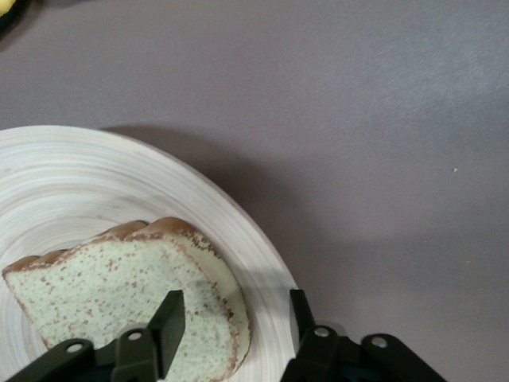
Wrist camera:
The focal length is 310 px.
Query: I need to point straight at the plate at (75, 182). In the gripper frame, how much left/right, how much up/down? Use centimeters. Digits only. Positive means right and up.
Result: [-9.6, 6.3]
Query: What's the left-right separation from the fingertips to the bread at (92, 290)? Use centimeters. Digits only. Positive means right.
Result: -8.6
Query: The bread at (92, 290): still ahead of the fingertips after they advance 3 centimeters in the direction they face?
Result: nope
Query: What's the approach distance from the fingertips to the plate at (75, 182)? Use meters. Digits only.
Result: 0.024
